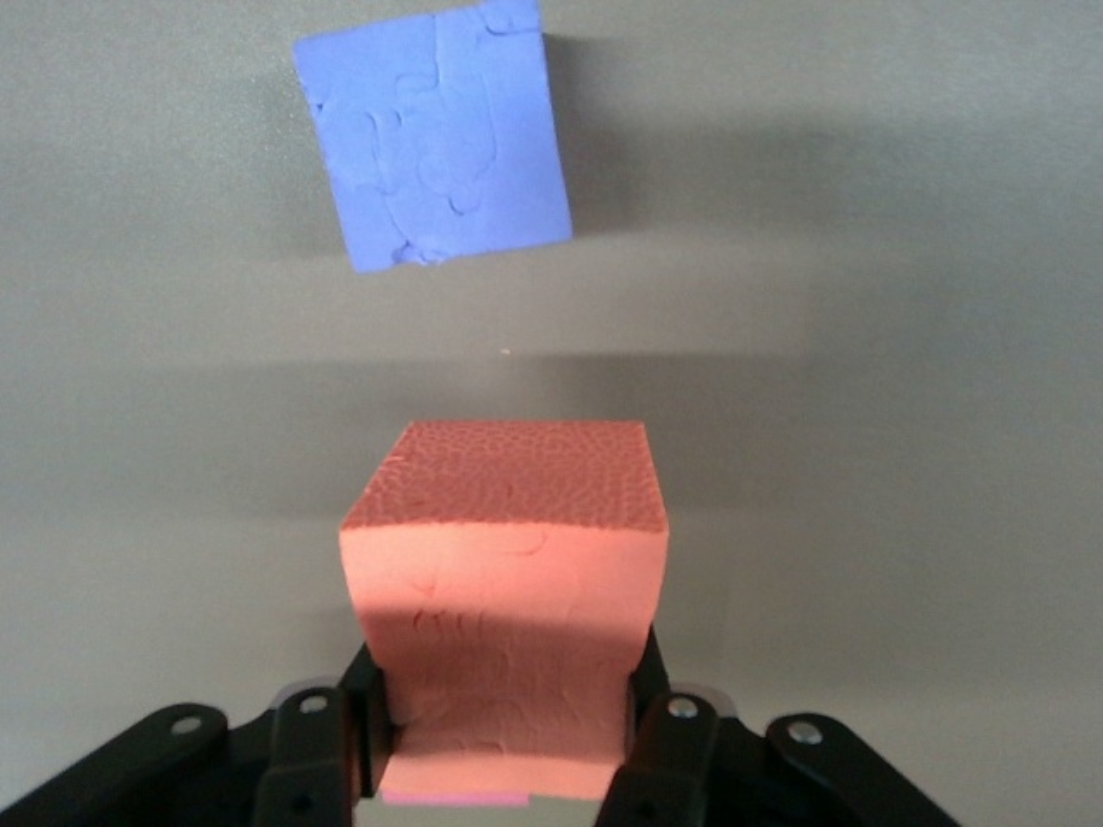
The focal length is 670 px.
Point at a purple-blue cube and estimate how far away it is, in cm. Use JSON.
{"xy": [431, 104], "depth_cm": 16.8}
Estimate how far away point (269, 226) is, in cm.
23.6
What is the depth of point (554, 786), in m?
0.138
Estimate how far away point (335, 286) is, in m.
0.244
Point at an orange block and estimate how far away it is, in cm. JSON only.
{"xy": [504, 543], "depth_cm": 12.1}
